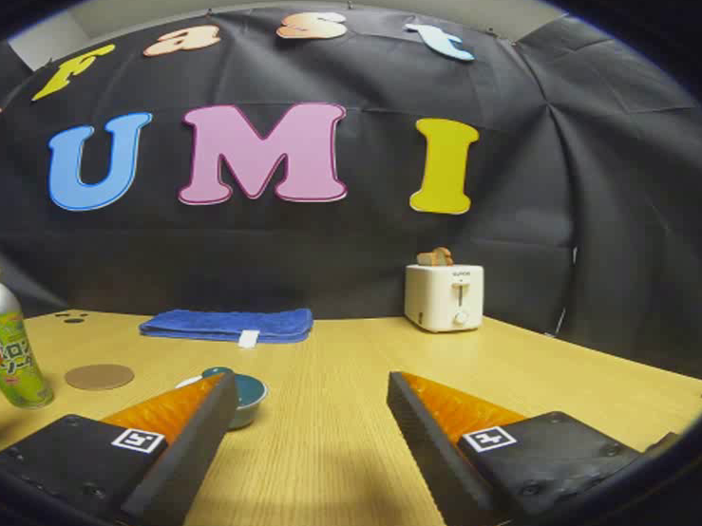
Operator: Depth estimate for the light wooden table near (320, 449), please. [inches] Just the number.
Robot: 7.3
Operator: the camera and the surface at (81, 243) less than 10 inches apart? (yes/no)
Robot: No
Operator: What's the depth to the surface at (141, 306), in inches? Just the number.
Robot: 22.8
